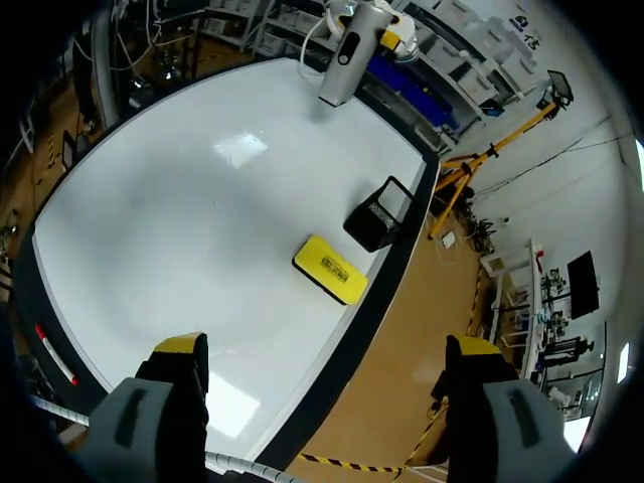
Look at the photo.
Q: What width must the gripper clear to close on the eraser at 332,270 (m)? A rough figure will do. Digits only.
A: 0.05
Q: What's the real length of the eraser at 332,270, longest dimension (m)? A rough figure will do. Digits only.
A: 0.11
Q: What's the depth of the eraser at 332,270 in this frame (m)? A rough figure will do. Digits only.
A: 0.30
